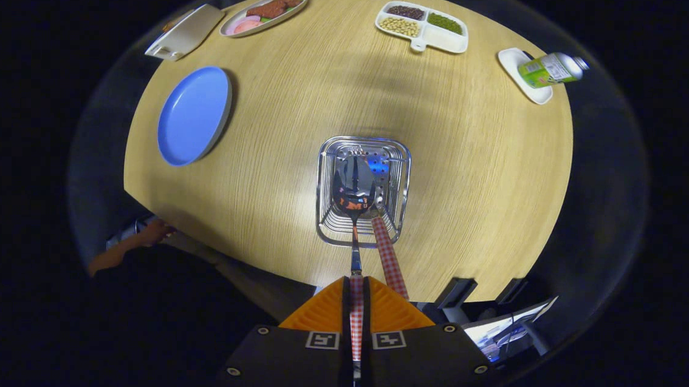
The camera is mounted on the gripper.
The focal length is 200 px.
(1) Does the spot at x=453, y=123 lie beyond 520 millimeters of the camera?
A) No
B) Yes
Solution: A
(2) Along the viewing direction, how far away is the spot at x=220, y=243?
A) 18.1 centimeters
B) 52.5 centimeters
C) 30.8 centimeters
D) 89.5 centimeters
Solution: C
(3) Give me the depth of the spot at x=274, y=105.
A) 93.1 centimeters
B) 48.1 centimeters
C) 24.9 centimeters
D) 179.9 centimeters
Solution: C
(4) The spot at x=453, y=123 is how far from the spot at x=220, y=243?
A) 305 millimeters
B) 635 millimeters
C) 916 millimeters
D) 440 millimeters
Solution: D
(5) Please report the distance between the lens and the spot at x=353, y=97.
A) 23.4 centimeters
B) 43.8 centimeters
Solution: A
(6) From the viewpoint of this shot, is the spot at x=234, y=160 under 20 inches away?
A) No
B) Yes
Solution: B
